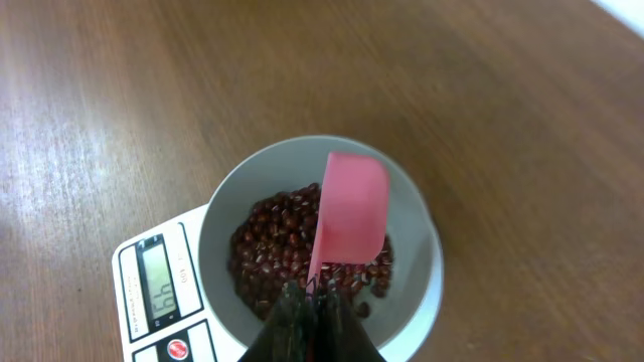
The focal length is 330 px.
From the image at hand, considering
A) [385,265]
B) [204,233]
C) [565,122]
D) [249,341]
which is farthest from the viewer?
[565,122]

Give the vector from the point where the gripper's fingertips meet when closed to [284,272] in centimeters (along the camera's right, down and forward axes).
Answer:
(-2.0, 1.9, 9.8)

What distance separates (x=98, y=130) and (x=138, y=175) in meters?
0.08

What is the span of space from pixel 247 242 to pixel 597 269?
24.7cm

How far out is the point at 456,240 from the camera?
24.8cm

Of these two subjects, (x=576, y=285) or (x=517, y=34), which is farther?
(x=517, y=34)

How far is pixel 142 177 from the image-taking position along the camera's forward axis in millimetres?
293

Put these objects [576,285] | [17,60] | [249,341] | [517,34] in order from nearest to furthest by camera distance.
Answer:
1. [249,341]
2. [576,285]
3. [517,34]
4. [17,60]

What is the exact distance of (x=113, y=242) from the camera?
267 mm

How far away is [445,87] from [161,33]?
12.64 inches

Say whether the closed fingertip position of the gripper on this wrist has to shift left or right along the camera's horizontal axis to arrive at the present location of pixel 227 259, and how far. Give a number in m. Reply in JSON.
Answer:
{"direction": "left", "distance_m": 0.053}

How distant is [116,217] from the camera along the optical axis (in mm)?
277

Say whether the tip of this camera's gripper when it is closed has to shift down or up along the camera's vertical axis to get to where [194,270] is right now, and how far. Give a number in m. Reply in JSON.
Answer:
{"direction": "down", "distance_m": 0.029}

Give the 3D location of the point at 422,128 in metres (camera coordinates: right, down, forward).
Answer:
(0.093, -0.047, 0.294)

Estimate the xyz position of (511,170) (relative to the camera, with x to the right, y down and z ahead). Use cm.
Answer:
(16.0, -0.9, 27.0)

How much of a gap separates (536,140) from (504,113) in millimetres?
36

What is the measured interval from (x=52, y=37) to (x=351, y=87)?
1.204 ft

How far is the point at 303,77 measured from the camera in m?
0.33

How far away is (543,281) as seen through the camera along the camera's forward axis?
0.23 m

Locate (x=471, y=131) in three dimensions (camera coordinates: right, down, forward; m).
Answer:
(0.135, -0.044, 0.290)

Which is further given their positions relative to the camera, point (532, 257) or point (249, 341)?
point (532, 257)

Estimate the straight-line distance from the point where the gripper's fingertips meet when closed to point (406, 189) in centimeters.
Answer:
10.3

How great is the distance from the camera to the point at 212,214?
0.595 feet

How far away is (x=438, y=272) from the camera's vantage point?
21.2cm

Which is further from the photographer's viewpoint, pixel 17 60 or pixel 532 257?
pixel 17 60

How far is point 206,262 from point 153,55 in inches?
11.45

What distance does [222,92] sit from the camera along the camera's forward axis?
330 millimetres
